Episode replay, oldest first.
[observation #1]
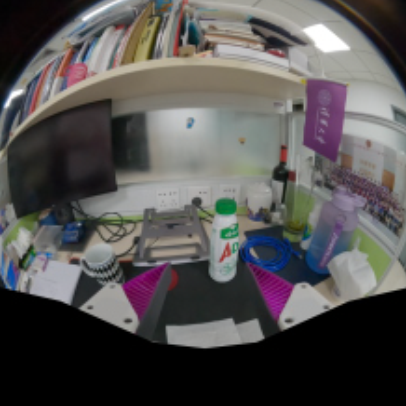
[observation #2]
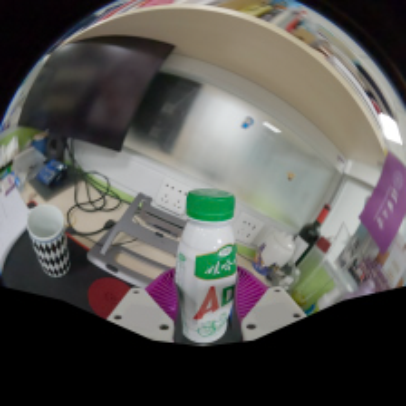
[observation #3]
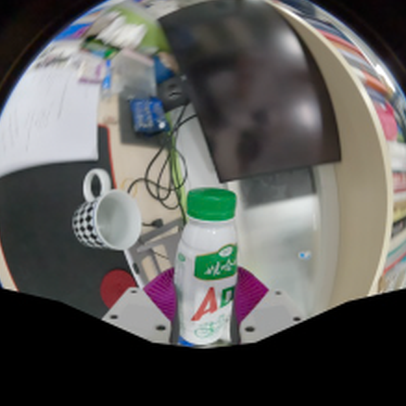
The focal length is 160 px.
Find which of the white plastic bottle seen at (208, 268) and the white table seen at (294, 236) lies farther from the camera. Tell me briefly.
The farther one is the white table.
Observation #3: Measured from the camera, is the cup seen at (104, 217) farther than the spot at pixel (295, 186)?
No
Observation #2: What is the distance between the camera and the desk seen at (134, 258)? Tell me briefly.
Approximately 11.4 inches.
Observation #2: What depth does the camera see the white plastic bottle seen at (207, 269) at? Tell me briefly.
Somewhere near 3.8 inches.
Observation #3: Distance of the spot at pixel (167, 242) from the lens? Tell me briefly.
Its depth is about 13.9 inches.
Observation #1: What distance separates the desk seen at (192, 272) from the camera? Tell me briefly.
Maybe 15.2 inches.
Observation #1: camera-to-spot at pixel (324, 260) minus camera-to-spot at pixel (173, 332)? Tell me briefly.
About 3.0 inches.
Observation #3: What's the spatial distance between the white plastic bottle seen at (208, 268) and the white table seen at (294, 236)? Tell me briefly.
~16.3 inches
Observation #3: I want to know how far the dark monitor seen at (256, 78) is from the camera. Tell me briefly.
Approximately 10.3 inches.
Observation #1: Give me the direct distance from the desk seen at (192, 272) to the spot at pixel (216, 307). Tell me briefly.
roughly 4.8 inches
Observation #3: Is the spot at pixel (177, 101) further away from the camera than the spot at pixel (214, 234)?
Yes
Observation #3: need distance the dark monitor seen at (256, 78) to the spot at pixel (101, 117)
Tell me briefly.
roughly 13.8 inches
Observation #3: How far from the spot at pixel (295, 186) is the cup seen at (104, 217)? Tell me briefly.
About 17.6 inches.
